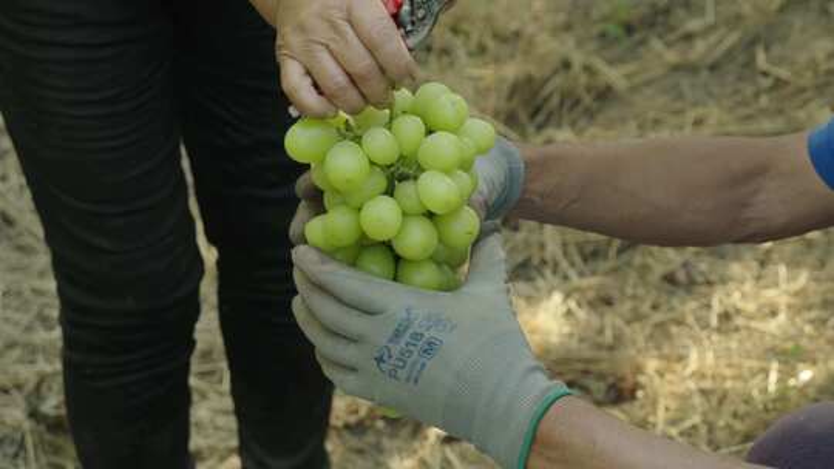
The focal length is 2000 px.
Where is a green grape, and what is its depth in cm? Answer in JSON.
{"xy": [309, 141], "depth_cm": 146.4}
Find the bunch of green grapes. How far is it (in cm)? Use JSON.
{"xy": [397, 185], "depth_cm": 148.3}
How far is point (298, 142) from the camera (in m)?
1.463
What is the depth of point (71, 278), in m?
1.780
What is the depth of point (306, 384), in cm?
197.7
